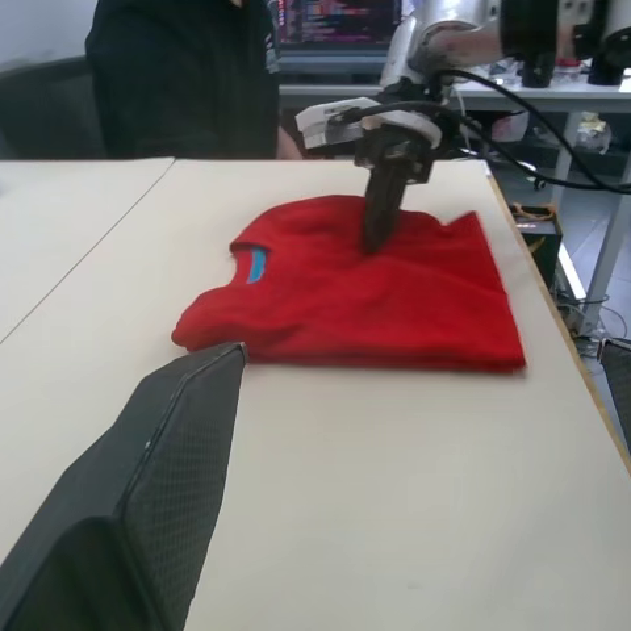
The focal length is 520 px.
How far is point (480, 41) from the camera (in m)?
0.40
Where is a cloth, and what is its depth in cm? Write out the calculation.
Position in the image: (186, 69)
Edge pixels: (93, 79), (276, 79)
Size in the image = 276 − 93 = 183 px
Real size ≈ 29.6 cm
Distance from the camera = focal length × real size / size in the image = 520 × 29.6 / 183 = 84.1 cm
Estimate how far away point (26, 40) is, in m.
0.82
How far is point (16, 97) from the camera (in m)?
0.81
